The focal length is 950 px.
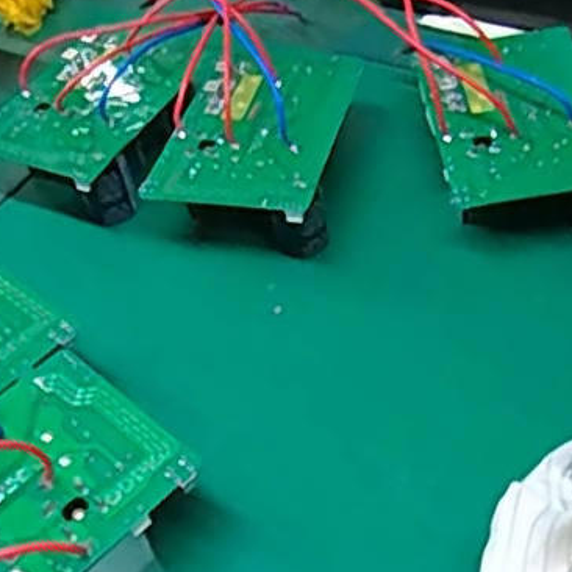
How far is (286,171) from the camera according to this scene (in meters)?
0.590

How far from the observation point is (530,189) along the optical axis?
1.830 ft

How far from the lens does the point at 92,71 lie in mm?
687

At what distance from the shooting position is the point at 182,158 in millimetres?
612

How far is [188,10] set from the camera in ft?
2.251

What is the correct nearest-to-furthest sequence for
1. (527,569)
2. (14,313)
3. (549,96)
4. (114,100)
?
(527,569), (14,313), (549,96), (114,100)

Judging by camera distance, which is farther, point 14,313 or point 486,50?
point 486,50

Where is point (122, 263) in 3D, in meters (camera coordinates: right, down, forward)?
(-0.107, -0.016, 0.633)

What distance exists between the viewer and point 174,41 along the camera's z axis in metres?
0.683

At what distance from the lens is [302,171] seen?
0.588 meters

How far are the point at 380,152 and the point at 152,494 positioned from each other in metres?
0.304

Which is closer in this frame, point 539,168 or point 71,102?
point 539,168

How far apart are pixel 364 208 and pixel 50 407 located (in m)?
0.247

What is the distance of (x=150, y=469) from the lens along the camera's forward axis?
0.455 meters

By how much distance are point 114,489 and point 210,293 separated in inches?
7.00

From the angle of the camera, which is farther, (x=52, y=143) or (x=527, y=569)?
(x=52, y=143)

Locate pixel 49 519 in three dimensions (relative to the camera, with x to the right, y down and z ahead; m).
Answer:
(-0.106, 0.105, 0.445)

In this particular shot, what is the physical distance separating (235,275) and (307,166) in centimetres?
8.4

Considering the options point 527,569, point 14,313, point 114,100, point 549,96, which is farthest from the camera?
point 114,100

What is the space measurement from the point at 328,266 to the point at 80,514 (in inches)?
9.07

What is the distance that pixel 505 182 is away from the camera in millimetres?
561

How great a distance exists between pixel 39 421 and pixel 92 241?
20.2 centimetres

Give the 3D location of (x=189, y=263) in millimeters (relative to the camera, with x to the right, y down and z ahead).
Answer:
(-62, -15, 627)
